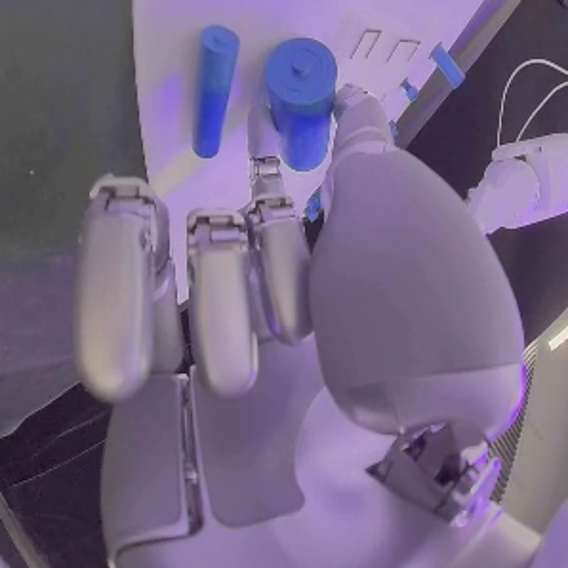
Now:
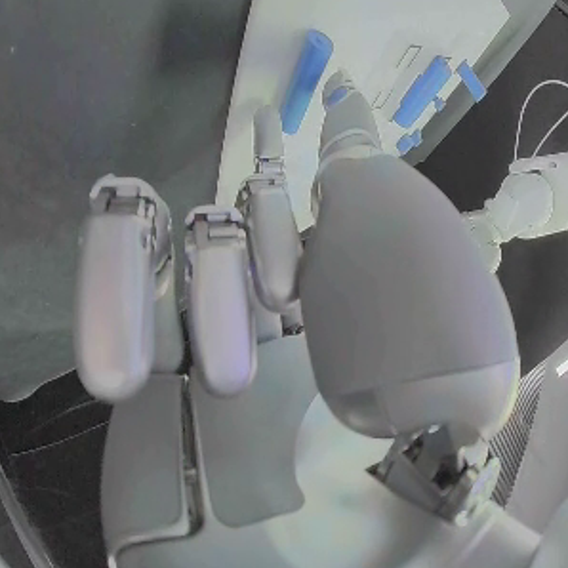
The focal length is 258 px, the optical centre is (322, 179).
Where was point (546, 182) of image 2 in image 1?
[531, 167]
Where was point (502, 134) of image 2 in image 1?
[481, 119]
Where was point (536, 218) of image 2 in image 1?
[522, 206]
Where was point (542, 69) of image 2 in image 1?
[524, 48]
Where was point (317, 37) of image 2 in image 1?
[226, 30]
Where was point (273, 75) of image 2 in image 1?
[184, 85]
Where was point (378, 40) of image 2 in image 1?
[324, 26]
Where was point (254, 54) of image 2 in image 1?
[150, 64]
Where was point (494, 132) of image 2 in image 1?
[475, 117]
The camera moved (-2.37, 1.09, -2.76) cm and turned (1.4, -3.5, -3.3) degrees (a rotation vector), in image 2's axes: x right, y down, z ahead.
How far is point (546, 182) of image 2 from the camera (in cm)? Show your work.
In image 1: (531, 167)
Lens distortion: too large to triangulate
Depth ≈ 32.2 cm
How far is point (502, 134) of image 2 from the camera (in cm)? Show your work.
In image 1: (481, 119)
Lens distortion: too large to triangulate
Depth ≈ 67.9 cm
